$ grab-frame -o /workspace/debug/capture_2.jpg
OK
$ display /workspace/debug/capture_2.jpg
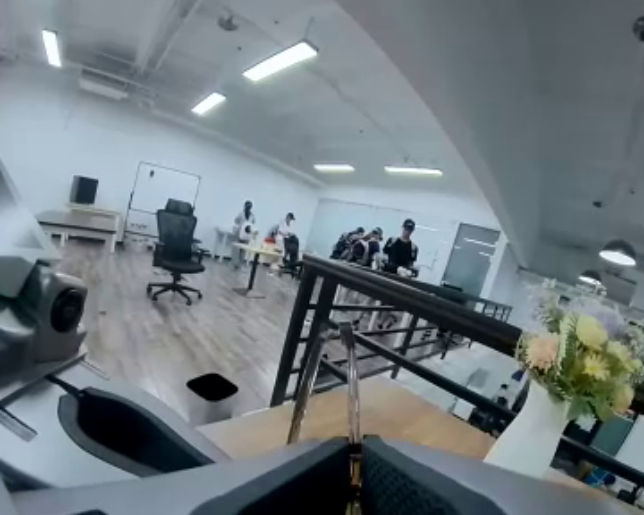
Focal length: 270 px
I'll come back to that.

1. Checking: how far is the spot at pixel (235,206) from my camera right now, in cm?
Close to 576 centimetres.
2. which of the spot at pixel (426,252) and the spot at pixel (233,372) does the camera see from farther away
It would be the spot at pixel (426,252).
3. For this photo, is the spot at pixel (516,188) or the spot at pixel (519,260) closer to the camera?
The nearer one is the spot at pixel (516,188).
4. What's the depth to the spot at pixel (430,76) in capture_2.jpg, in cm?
Maybe 133 centimetres.
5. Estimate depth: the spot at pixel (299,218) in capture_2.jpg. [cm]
573 centimetres.
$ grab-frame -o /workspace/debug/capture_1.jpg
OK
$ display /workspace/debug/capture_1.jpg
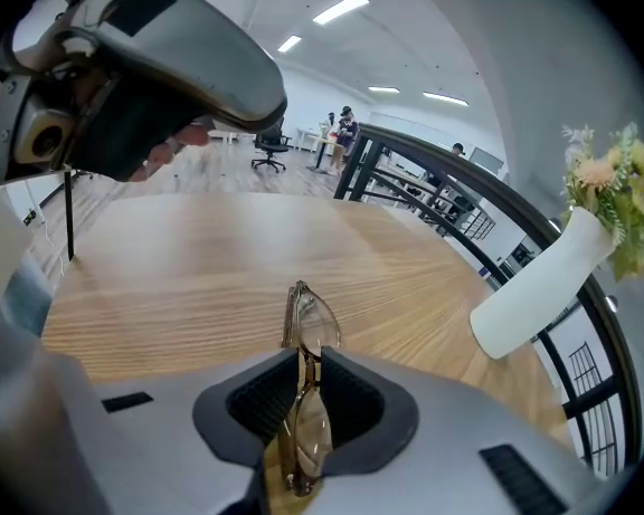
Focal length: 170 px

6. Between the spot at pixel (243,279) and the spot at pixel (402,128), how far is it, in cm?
554 centimetres
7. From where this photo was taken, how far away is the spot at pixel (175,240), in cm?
15 centimetres, roughly.
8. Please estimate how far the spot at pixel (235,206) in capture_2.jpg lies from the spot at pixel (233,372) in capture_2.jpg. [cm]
About 451 centimetres, straight-line.
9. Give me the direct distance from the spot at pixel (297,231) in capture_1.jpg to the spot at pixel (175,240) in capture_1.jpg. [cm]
They're about 16 centimetres apart.
